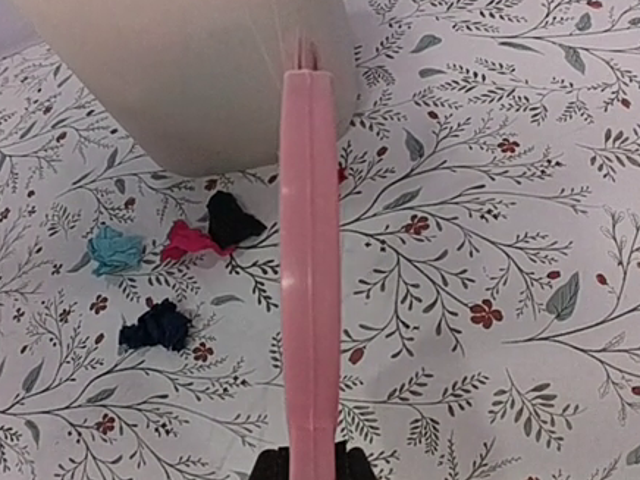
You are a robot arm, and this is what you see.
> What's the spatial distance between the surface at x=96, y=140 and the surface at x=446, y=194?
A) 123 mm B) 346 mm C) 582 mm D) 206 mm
B
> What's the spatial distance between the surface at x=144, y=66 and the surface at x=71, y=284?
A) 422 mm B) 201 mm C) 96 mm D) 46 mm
B
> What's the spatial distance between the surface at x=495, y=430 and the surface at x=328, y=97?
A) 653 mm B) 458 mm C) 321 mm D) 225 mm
D
